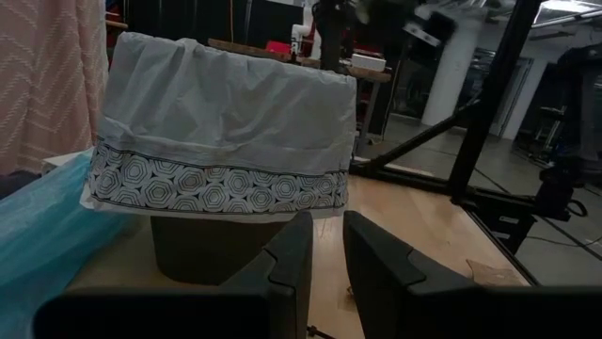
Looking at pixel (218, 282) and pixel (562, 27), what sits nearer the lens is pixel (218, 282).
Going straight from pixel (391, 30) to pixel (85, 144) covers 1.326 metres.
Given pixel (481, 56) and pixel (391, 30), the farther one from the lens is pixel (481, 56).
Measured from the camera, pixel (52, 72) is 1.100 metres away.
